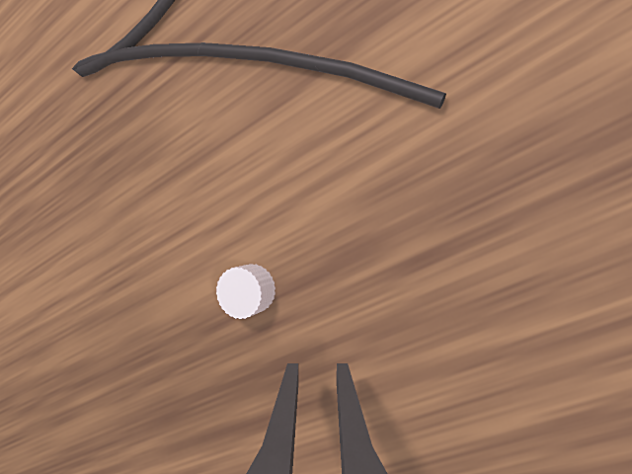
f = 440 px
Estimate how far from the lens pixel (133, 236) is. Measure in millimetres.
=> About 214 millimetres
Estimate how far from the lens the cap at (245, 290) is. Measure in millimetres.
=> About 178 millimetres
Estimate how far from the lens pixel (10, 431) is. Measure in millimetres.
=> About 257 millimetres
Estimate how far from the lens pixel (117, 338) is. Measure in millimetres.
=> About 222 millimetres
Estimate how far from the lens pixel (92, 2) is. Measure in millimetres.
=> About 216 millimetres
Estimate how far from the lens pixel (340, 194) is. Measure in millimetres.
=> About 174 millimetres
